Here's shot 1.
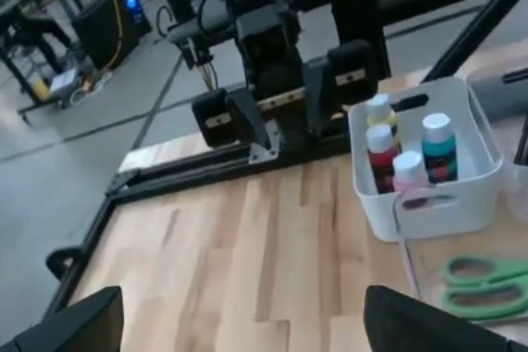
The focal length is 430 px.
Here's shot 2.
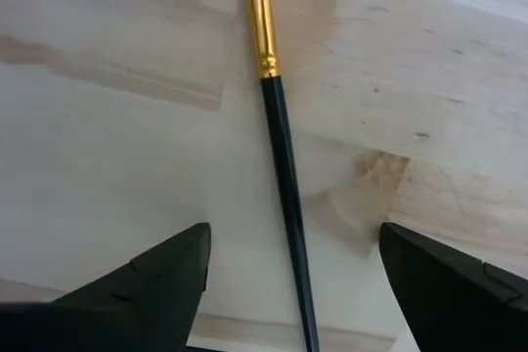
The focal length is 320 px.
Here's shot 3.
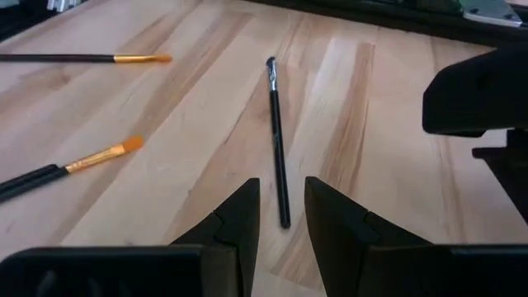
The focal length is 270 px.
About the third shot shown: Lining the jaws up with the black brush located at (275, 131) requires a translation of 1 millimetre left and 3 millimetres up.
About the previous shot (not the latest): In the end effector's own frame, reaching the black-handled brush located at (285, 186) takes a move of 5 millimetres left, 18 millimetres up and 0 millimetres forward.
